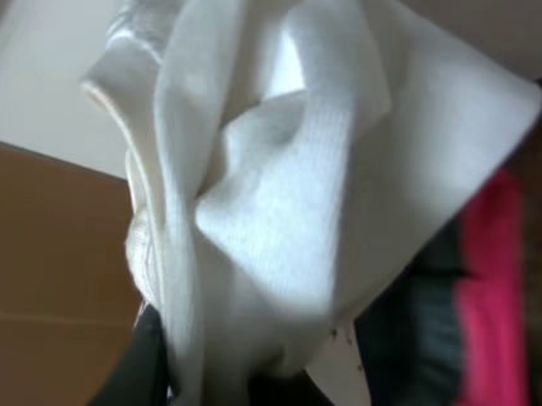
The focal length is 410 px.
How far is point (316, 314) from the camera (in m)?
0.07
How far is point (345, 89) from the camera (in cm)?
8.2
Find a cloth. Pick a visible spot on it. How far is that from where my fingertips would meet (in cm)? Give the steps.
Where the fingertips would meet: pixel (206, 324), depth ≈ 9.5 cm
Cloth: pixel (321, 122), depth ≈ 8.1 cm
Ahead = object depth − fingertip depth = 8.1 − 9.5 = -1.4 cm
Right of the fingertips ≈ 2.3 cm
Down from the fingertips ≈ -4.5 cm
Distance = √(ahead² + right² + down²) = √((-1.4)² + 2.3² + (-4.5)²) = 5.2 cm
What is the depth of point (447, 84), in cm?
9.0
